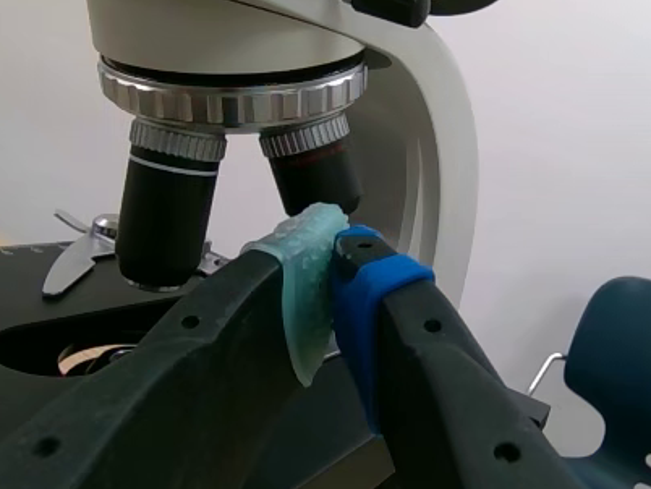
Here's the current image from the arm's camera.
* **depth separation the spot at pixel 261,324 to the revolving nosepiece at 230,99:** 39 mm
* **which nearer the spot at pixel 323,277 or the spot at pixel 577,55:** the spot at pixel 323,277
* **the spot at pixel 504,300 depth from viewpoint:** 1172 mm
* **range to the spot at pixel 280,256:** 112 mm
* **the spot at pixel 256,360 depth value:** 104 mm
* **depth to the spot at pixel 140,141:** 156 mm
